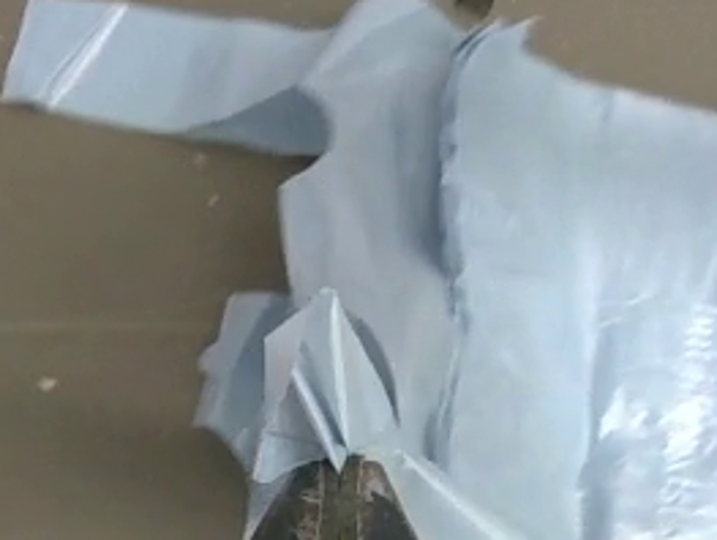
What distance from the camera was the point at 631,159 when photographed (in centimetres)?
46.8

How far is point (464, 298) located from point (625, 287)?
0.225ft

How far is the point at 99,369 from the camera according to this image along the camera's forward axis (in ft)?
1.40

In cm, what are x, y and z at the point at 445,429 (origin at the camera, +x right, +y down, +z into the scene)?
(3.4, 6.3, 41.6)

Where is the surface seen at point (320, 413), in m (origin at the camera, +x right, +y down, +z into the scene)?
(-0.005, 0.020, 0.144)

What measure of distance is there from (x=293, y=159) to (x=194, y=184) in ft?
0.14

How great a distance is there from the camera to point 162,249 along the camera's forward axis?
0.44m

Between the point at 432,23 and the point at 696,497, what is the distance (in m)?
0.22

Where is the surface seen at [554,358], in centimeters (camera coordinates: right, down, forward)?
(8.0, 3.7, 43.6)

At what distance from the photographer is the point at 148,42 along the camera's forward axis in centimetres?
47.4

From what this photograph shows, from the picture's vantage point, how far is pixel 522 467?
0.42 metres

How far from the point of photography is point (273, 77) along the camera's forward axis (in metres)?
0.47

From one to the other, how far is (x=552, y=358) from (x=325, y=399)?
304 millimetres

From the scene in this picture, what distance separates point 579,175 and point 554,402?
3.97 inches

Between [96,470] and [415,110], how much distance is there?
7.69 inches

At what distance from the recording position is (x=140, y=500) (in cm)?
40.9

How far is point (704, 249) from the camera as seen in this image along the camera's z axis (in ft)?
1.50

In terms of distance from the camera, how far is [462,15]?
1.592 ft
